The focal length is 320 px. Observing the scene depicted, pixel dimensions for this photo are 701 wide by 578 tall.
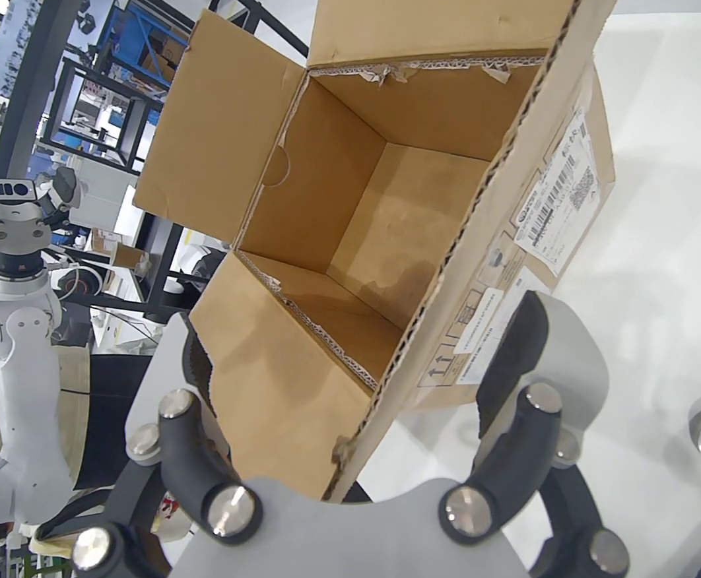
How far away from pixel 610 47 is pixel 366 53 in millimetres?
246

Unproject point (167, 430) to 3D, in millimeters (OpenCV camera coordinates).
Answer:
(-43, 34, 76)

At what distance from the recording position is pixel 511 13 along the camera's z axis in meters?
0.172

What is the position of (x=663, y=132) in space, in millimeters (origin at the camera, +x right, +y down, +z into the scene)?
(267, -132, 237)

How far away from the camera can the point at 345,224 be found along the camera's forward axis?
486 mm

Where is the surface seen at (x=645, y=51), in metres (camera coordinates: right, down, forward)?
(0.273, -0.220, 0.251)

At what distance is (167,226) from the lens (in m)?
0.798

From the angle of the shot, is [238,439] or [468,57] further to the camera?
[238,439]

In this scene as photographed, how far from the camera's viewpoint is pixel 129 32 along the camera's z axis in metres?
2.380

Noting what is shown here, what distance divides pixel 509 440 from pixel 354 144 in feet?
1.421

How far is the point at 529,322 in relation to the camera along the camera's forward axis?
0.287 ft

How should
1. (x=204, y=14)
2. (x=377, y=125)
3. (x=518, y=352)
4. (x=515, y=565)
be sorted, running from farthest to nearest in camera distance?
(x=377, y=125)
(x=204, y=14)
(x=518, y=352)
(x=515, y=565)

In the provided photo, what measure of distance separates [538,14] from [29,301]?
650 mm

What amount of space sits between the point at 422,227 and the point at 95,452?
80.7cm

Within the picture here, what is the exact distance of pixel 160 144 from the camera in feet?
1.156

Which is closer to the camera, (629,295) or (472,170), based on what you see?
(629,295)

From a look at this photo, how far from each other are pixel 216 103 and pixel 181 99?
0.036 metres

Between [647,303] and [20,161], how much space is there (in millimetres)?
1026

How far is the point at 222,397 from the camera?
0.310m

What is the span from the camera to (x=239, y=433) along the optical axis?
0.279 meters

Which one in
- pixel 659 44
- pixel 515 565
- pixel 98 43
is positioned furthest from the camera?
pixel 98 43

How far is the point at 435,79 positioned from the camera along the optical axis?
0.237 meters
